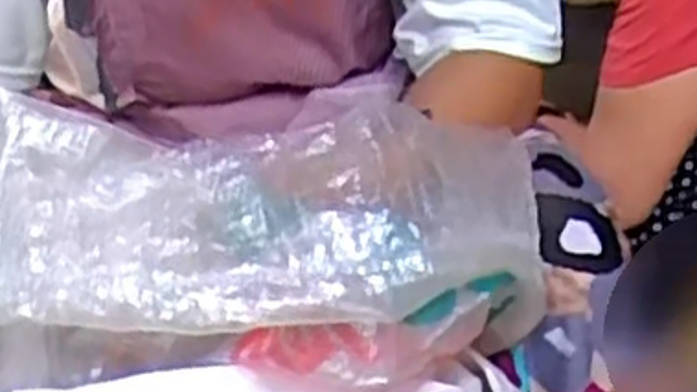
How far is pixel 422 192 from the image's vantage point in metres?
0.54

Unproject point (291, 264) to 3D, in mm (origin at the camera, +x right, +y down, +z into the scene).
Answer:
(-26, 31, 510)

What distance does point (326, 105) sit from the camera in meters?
0.87

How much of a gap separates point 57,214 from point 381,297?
0.16 m

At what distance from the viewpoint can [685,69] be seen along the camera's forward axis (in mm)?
1070

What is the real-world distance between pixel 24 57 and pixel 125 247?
0.31 m

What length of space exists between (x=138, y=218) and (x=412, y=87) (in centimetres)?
36.7

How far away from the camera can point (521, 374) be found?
2.411 ft

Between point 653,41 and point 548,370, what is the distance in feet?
1.48

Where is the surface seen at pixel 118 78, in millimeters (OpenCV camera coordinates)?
(-172, -88, 843)

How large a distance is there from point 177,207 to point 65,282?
62mm

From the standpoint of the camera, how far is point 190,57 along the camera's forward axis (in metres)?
0.84

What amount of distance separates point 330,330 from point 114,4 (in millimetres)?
372

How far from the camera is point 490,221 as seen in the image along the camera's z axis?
0.57m

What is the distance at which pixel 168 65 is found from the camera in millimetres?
840

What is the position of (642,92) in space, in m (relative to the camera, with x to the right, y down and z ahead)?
(0.275, -0.096, 1.081)

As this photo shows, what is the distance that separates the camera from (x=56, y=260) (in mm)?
512

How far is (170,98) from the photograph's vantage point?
0.86 meters
